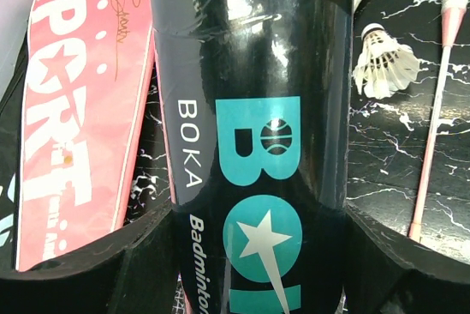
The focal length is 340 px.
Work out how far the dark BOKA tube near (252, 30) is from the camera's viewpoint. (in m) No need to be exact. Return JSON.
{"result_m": 0.08}
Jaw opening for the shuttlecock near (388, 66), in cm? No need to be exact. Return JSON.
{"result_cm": 6}
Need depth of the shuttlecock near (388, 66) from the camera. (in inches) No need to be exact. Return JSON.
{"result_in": 15}
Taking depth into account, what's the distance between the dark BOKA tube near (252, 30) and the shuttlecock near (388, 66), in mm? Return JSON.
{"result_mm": 334}
